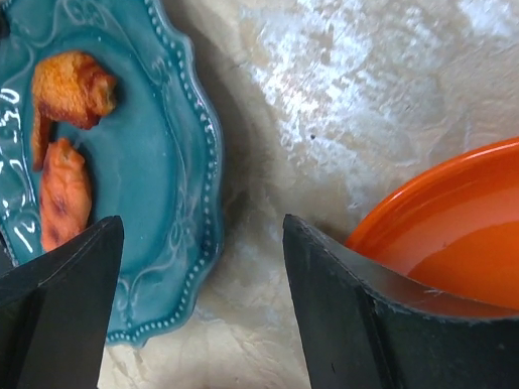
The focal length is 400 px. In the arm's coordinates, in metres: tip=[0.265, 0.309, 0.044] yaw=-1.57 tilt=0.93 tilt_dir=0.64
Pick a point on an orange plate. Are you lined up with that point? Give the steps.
Orange plate: at (445, 231)
Where the gripper would land, going straight down: (215, 219)
Gap right in the picture ≈ 0.077 m
Gap up in the picture ≈ 0.007 m (as if seen from straight overhead; perspective puts the point's pixel below the landing spot)
Picture right, in the arm's axes = (cos(yaw), sin(yaw)) = (cos(-1.57), sin(-1.57)) = (0.001, -1.000)
Picture up, in the arm's axes = (-sin(yaw), cos(yaw)) = (1.000, 0.001)
Move = gap right · picture right + gap up · picture up = 0.077 · (0.001, -1.000) + 0.007 · (1.000, 0.001) = (0.007, -0.077) m
Goal = tip + move = (0.265, 0.309) + (0.007, -0.077) = (0.272, 0.232) m
Distance to move = √(0.007² + (-0.077)²) = 0.077 m
Lined up (within 0.02 m)? 0.077 ≥ 0.02, so no
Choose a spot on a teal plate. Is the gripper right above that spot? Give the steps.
Teal plate: at (154, 152)
Where the gripper would land, going straight down: (215, 219)
Gap right in the picture ≈ -0.045 m
Gap up in the picture ≈ 0.021 m
Picture right, in the arm's axes = (cos(yaw), sin(yaw)) = (cos(-1.57), sin(-1.57)) = (0.001, -1.000)
Picture up, in the arm's axes = (-sin(yaw), cos(yaw)) = (1.000, 0.001)
Move = gap right · picture right + gap up · picture up = -0.045 · (0.001, -1.000) + 0.021 · (1.000, 0.001) = (0.021, 0.045) m
Goal = tip + move = (0.265, 0.309) + (0.021, 0.045) = (0.286, 0.354) m
Distance to move = √(0.021² + 0.045²) = 0.050 m
Lined up (within 0.02 m)? 0.050 ≥ 0.02, so no
